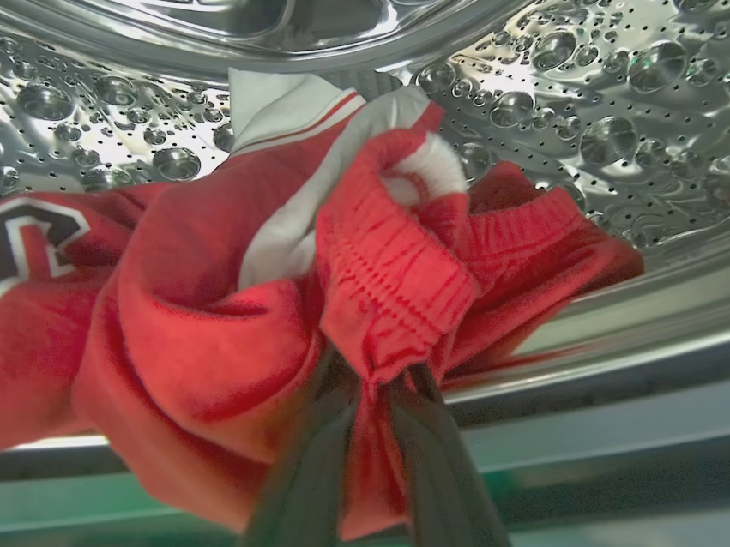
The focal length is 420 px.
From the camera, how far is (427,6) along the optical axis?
27.2 centimetres

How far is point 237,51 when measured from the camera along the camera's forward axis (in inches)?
11.46

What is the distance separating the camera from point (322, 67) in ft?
0.967

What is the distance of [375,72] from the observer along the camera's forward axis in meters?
0.291

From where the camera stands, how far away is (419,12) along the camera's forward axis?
275 mm

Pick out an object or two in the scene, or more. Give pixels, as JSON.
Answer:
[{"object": "clothes", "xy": [193, 325]}]

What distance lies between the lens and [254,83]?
26.6 cm
